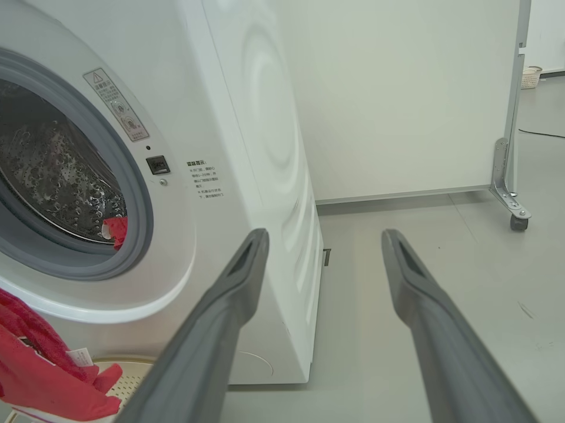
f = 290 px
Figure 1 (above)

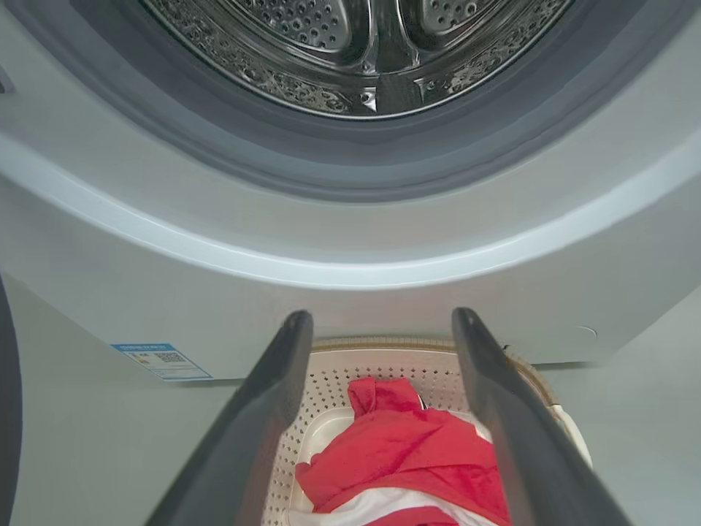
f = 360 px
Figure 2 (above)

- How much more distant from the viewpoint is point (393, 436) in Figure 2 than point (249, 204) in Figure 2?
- 6.2 centimetres
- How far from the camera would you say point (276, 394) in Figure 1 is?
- 50.5 centimetres
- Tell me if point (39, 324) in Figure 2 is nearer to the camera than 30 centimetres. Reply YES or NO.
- NO
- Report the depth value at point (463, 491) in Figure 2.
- 26.9 centimetres
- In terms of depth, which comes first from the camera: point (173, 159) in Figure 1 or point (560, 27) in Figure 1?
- point (173, 159) in Figure 1
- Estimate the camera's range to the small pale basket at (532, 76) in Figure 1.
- 177.1 centimetres
